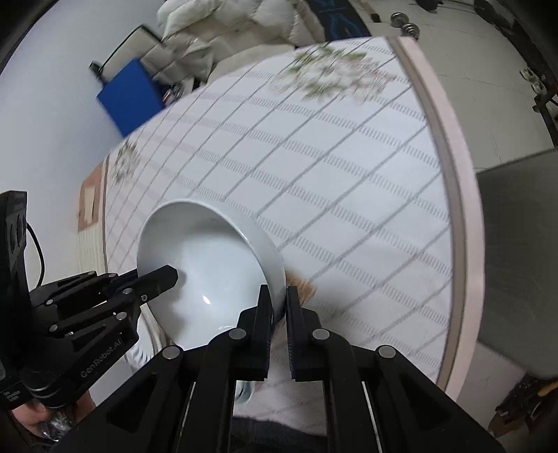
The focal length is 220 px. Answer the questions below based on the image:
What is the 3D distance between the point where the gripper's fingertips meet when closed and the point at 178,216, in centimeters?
8.7

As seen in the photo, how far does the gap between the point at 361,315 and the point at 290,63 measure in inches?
15.81

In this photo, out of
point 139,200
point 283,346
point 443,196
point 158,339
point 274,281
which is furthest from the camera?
point 139,200

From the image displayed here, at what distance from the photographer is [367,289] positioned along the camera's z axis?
0.243 meters

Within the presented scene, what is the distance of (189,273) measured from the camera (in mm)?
173

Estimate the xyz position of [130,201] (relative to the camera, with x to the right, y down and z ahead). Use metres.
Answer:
(-0.360, -0.086, 0.433)

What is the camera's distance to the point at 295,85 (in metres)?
0.273

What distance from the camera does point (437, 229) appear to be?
20.8 cm

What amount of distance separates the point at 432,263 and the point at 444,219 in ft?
0.184

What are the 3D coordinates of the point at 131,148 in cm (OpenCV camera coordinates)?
(-39.2, -23.7, 44.4)

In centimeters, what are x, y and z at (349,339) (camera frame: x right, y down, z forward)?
(9.6, 13.6, 24.9)

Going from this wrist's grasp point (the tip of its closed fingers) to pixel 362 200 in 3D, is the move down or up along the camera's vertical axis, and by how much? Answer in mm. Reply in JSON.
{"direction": "up", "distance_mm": 80}

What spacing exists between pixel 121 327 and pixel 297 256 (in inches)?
8.65

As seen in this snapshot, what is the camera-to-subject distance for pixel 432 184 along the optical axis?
0.208 m

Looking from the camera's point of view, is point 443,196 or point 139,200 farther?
point 139,200

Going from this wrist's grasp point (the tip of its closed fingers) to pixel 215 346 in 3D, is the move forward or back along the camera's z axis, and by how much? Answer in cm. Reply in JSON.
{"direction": "back", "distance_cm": 5.8}

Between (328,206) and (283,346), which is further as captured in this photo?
(283,346)

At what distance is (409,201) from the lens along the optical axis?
221 millimetres

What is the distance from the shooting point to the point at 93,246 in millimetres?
550

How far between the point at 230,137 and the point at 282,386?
1.350 feet

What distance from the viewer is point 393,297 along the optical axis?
229 millimetres

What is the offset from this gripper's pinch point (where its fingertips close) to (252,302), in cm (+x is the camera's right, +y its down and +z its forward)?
(-2.1, 1.7, 3.7)

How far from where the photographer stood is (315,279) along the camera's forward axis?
268mm

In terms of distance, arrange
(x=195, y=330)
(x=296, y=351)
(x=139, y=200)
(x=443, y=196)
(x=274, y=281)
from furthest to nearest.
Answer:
(x=139, y=200) → (x=443, y=196) → (x=195, y=330) → (x=274, y=281) → (x=296, y=351)

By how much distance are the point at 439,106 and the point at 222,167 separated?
0.345 m

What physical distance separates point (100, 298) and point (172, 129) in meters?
0.382
